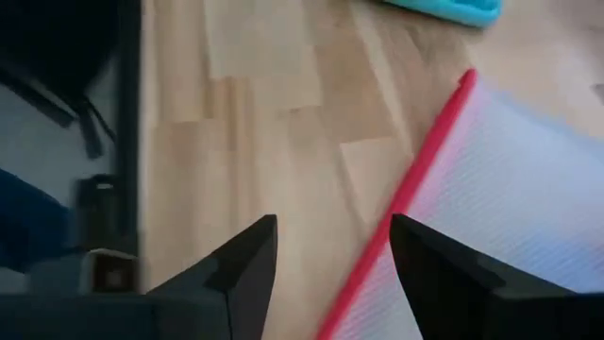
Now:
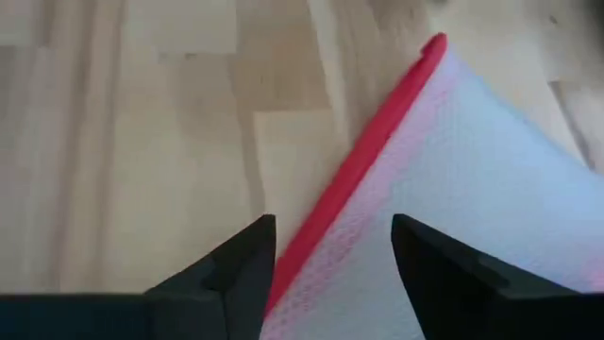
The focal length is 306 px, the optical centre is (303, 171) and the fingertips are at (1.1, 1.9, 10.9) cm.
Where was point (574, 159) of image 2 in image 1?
out of view
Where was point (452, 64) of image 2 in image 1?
[484, 90]
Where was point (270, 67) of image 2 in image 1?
[347, 110]
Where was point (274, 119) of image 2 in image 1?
[355, 147]
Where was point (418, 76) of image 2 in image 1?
[457, 102]
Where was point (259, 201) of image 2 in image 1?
[351, 205]
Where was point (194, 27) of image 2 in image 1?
[294, 90]
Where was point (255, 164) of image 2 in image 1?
[345, 180]
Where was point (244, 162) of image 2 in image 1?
[338, 179]
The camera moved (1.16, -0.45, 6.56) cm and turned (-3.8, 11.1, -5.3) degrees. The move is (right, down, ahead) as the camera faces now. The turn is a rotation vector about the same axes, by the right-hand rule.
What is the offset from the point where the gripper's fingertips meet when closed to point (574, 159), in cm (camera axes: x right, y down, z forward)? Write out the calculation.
Same point in image 1: out of view, so can't triangulate
Estimated depth ≈ 20.5 cm
Right of the camera ≈ 18.4 cm
Down from the camera ≈ -0.9 cm
From the fingertips = (right, down, depth) - fingertips = (18.4, -0.9, 20.5) - (1.1, 1.9, 10.9) = (17.3, -2.8, 9.6) cm
Between the fingers? no
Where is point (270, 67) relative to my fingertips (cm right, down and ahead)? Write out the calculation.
Same point in image 1: (347, 110)
Lens distortion: small
With the camera's turn undone = (347, 110) rotated by (3.8, -11.1, 5.3) degrees = (294, 91)
Shift in x = 294 - 270 = 24 px
Pixels from centre = 294 - 303 = -9 px
Depth = (focal length × move right - pixels from centre × move ahead) / shift = (306 × 1.16 - (-9) × 6.56) / 24 = (354.96 - (-59.04)) / 24 = 414 / 24 = 17.2 cm
Right of the camera = (x - centre x) × depth / focal length = (270 - 303) × 17.2 / 306 = -1.9 cm
Down from the camera = (y - centre y) × depth / focal length = (67 - 171) × 17.2 / 306 = -5.8 cm
From the fingertips = (right, down, depth) - fingertips = (-1.9, -5.8, 17.2) - (1.1, 1.9, 10.9) = (-3.0, -7.7, 6.3) cm
Between the fingers? no
